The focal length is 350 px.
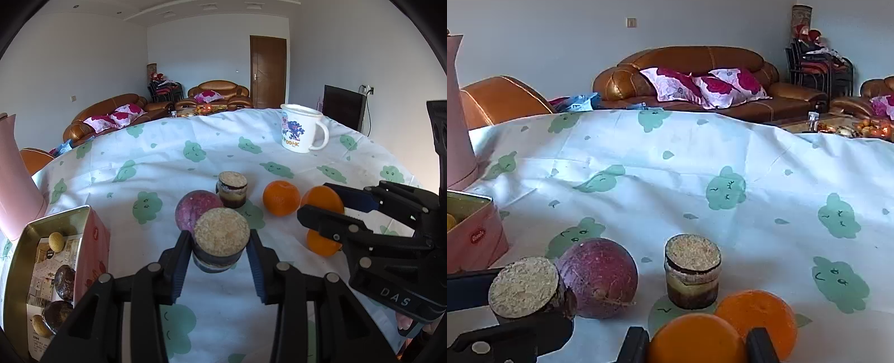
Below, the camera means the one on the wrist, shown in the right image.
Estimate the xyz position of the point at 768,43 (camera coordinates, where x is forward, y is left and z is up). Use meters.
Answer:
(3.954, -1.149, 1.741)

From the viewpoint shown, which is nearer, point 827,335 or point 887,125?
point 827,335

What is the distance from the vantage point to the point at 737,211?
0.331 metres

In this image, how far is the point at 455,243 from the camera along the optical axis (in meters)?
0.226

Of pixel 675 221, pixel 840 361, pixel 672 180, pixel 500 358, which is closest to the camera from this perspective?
pixel 500 358

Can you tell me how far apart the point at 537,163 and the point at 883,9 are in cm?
435.1

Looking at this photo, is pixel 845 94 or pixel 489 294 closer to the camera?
pixel 489 294

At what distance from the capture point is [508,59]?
227.3 cm

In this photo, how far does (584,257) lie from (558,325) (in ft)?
0.205

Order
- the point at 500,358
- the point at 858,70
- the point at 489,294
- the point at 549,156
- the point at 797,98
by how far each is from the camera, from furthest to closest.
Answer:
the point at 858,70, the point at 797,98, the point at 549,156, the point at 489,294, the point at 500,358

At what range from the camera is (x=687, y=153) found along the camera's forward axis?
407 millimetres

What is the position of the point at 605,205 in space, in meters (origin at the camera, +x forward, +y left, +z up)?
(0.344, 0.065, -0.023)

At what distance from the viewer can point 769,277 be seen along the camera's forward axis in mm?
235

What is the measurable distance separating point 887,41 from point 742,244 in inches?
168.01

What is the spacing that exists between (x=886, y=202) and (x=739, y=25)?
148.25 inches

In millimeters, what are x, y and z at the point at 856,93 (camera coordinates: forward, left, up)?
(3782, -2239, 1180)

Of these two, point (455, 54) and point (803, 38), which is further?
point (803, 38)

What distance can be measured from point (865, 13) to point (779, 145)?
13.994 ft

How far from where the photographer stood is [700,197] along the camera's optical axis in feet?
1.186

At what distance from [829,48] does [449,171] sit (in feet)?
14.819

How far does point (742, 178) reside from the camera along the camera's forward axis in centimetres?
37.6

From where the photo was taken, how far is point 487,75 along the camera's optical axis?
2.204 m

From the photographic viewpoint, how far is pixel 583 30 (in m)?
2.577
